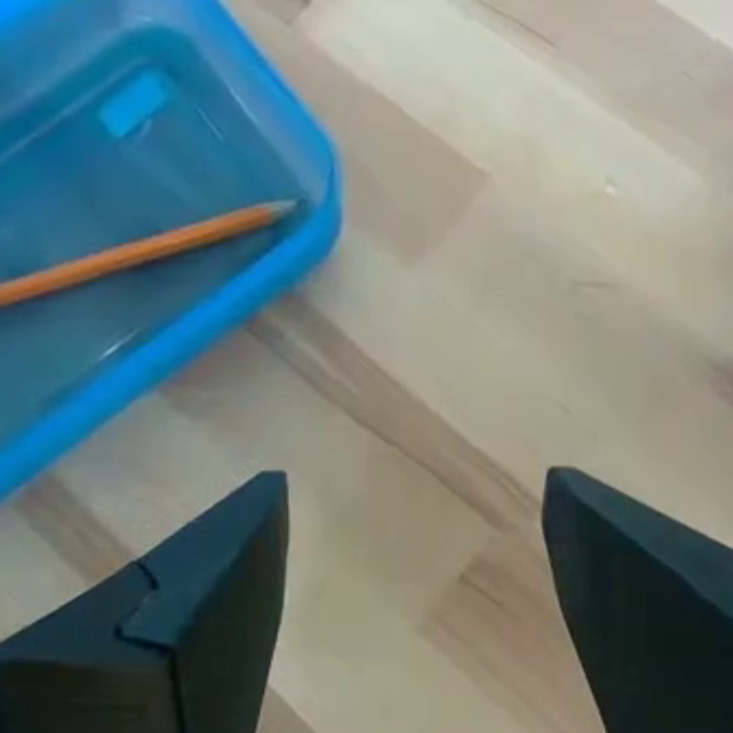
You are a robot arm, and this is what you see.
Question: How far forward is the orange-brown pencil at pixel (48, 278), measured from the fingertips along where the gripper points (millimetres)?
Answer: around 149 millimetres

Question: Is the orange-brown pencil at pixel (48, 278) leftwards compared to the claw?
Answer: yes

